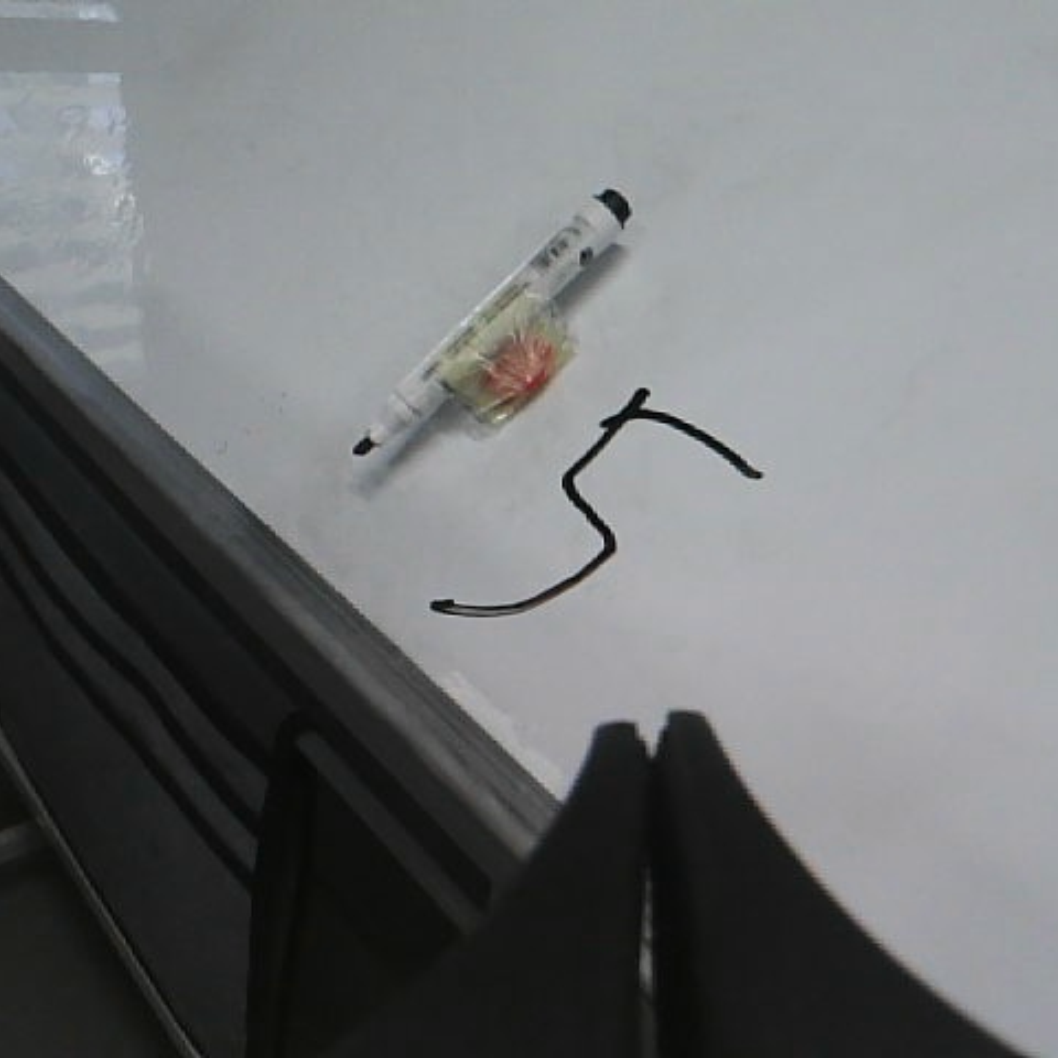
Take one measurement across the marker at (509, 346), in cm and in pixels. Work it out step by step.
Actual size ≈ 3.7 cm
Endpoints: (475, 311), (544, 382)
Size in the image = √((544 − 475)² + (382 − 311)²) = 99 px
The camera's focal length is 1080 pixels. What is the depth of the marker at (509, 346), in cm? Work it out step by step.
Distance from the camera = focal length × actual size ÷ size in the image = 1080 × 3.7 ÷ 99 = 40.4 cm
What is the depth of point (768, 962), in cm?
7.1
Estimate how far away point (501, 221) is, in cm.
44.1
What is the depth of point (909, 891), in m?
0.27
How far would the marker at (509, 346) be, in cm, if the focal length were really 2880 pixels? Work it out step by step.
Distance from the camera = focal length × actual size ÷ size in the image = 2880 × 3.7 ÷ 99 = 107.6 cm
